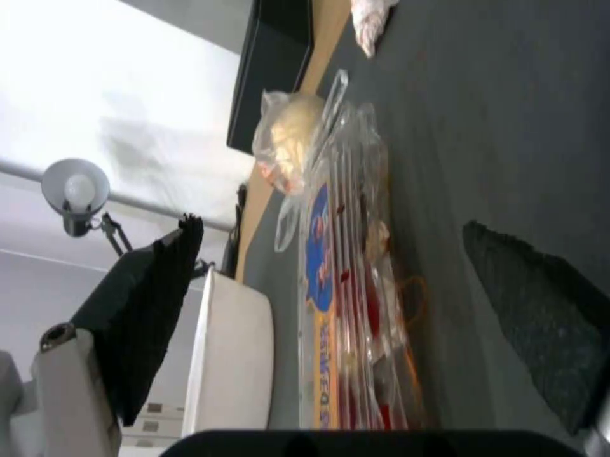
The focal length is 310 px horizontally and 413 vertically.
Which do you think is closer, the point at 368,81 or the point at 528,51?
the point at 528,51

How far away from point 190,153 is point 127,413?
2.729 feet

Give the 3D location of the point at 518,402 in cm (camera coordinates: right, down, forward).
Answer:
(8.2, 5.0, 11.9)

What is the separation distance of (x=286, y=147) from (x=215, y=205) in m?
0.71

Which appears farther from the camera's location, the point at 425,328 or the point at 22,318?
the point at 22,318

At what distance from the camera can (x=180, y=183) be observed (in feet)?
3.05

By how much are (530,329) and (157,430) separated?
1.16m

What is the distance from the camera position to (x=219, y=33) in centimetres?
64.0

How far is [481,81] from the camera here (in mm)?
159

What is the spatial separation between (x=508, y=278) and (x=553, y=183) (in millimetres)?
49

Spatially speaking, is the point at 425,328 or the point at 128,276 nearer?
the point at 128,276

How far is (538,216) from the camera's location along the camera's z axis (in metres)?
0.12

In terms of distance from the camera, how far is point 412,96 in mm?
212

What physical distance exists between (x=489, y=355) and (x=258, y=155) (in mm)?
297

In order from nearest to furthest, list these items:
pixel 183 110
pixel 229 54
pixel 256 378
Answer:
pixel 256 378 → pixel 229 54 → pixel 183 110

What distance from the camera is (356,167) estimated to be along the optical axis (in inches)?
7.92

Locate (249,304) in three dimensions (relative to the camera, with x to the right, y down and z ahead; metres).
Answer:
(-0.078, 0.078, 0.423)

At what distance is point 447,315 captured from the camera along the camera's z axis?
15.7 centimetres

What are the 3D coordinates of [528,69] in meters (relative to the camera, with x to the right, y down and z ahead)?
(0.098, -0.053, 0.136)

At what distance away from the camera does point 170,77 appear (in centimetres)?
67.6

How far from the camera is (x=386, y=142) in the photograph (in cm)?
23.4

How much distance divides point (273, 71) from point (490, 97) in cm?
39.0

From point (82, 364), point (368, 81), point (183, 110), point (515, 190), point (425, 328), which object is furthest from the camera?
point (183, 110)
